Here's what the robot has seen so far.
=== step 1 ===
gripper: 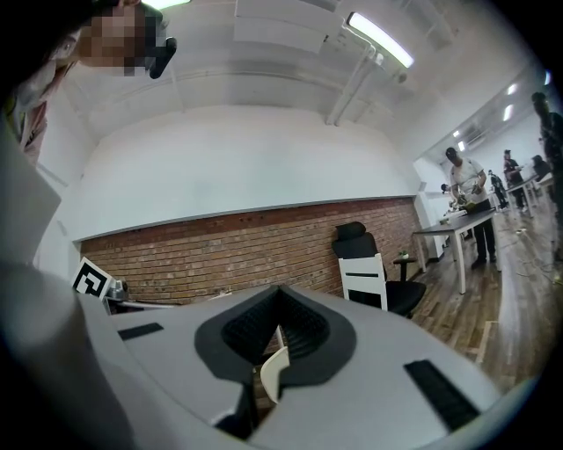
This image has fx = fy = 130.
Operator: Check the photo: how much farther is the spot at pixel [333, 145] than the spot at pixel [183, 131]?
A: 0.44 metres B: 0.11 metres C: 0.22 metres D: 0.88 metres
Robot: A
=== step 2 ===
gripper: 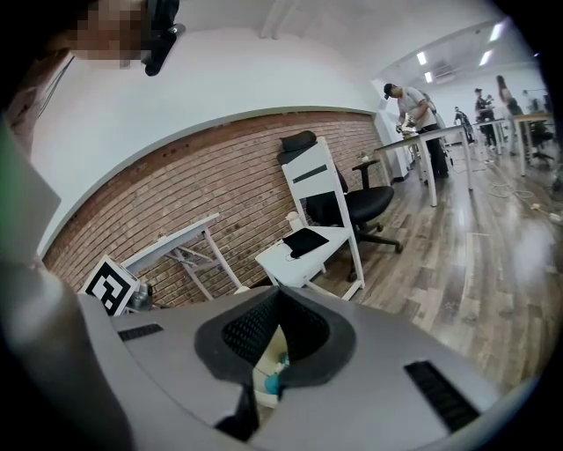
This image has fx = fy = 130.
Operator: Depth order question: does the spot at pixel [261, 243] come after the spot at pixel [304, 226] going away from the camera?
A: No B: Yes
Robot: B
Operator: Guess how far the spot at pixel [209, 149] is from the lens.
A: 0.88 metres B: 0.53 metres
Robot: A
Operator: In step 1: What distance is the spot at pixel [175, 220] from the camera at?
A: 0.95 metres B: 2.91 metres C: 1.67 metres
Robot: A
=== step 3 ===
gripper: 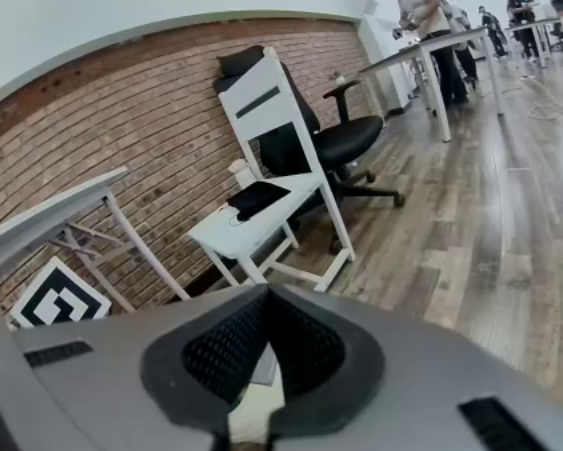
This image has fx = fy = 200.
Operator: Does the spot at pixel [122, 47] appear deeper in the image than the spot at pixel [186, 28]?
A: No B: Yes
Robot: A
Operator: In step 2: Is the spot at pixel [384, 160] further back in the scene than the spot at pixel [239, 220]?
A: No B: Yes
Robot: B
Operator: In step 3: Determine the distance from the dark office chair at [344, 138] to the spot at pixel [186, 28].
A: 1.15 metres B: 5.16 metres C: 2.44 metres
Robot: A
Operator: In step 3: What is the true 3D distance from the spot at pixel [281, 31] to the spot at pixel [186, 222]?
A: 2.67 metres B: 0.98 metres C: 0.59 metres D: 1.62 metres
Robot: D
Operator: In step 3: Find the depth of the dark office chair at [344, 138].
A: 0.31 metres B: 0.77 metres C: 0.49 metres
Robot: B
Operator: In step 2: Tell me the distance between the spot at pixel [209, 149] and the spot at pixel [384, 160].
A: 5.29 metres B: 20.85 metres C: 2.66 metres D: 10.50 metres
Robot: C
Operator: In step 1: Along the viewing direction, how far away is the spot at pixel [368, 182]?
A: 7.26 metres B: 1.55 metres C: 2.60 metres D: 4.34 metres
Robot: B
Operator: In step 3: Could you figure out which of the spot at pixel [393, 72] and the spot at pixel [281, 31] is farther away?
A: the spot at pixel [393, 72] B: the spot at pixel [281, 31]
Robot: A
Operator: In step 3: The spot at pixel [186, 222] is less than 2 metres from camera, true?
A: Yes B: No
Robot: A
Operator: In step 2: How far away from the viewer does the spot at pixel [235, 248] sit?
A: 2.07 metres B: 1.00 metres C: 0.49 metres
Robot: B
